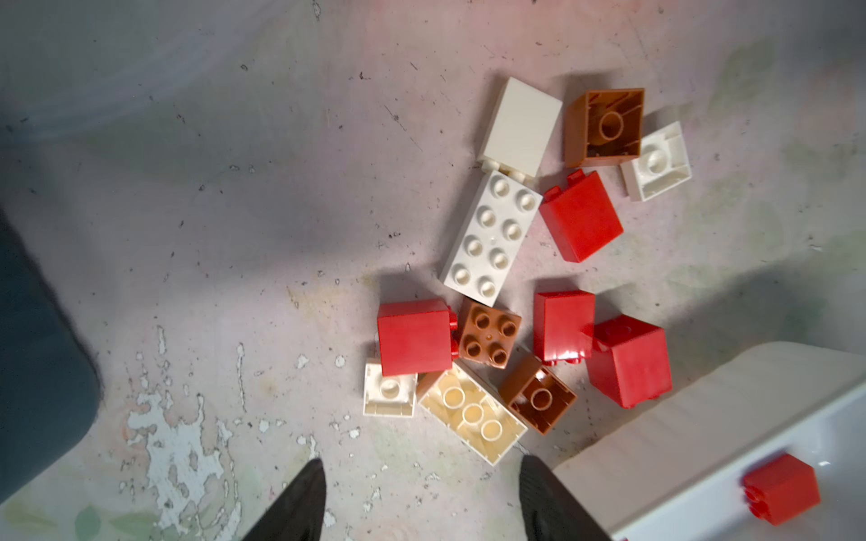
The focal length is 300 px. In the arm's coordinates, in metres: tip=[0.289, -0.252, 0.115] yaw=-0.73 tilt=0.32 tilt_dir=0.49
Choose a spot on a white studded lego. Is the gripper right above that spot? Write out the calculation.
White studded lego: pixel (506, 204)
Spot straight below the gripper: (408, 364)
Error right in the picture ≈ 0.056 m
Error up in the picture ≈ 0.082 m
Picture right, in the arm's axes = (cos(yaw), sin(yaw)) = (cos(-0.73), sin(-0.73)) = (0.745, -0.667)
Picture up, in the arm's axes = (-sin(yaw), cos(yaw)) = (0.667, 0.745)
Move = error right × picture right + error up × picture up = 0.056 × (0.745, -0.667) + 0.082 × (0.667, 0.745) = (0.096, 0.024) m
New position = tip + move = (0.289, -0.252) + (0.096, 0.024) = (0.385, -0.228) m
Distance to move = √(0.096² + 0.024²) = 0.099 m
Lined up (within 0.02 m)? 0.099 ≥ 0.02, so no
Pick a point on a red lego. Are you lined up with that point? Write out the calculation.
Red lego: pixel (578, 213)
Spot straight below the gripper: (408, 364)
Error right in the picture ≈ 0.099 m
Error up in the picture ≈ 0.078 m
Picture right, in the arm's axes = (cos(yaw), sin(yaw)) = (cos(-0.73), sin(-0.73)) = (0.745, -0.667)
Picture up, in the arm's axes = (-sin(yaw), cos(yaw)) = (0.667, 0.745)
Move = error right × picture right + error up × picture up = 0.099 × (0.745, -0.667) + 0.078 × (0.667, 0.745) = (0.126, -0.008) m
New position = tip + move = (0.289, -0.252) + (0.126, -0.008) = (0.415, -0.260) m
Distance to move = √(0.126² + (-0.008)²) = 0.126 m
Lined up (within 0.02 m)? 0.126 ≥ 0.02, so no
